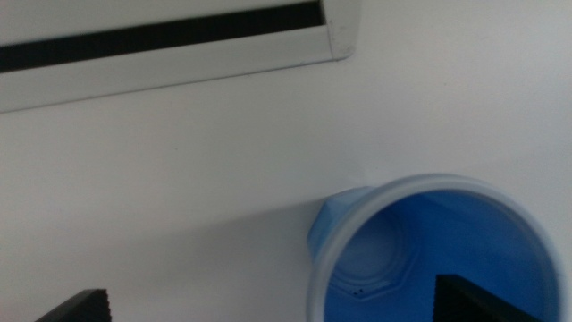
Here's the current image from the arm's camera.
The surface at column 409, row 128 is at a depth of 176 millimeters.
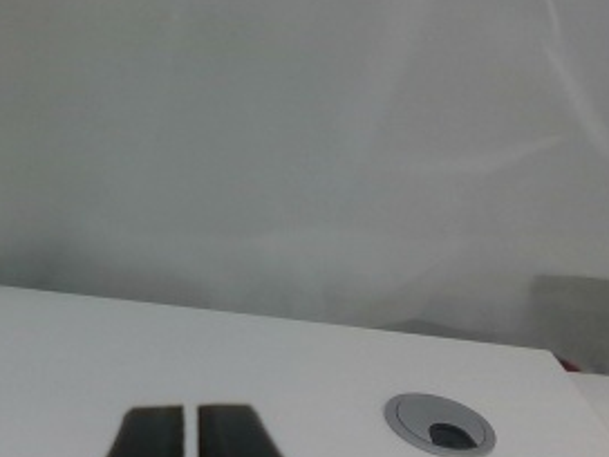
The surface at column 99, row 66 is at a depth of 567 millimeters.
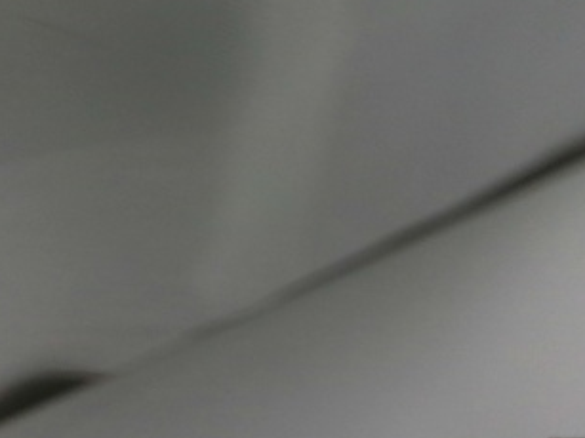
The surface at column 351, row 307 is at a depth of 369 millimeters.
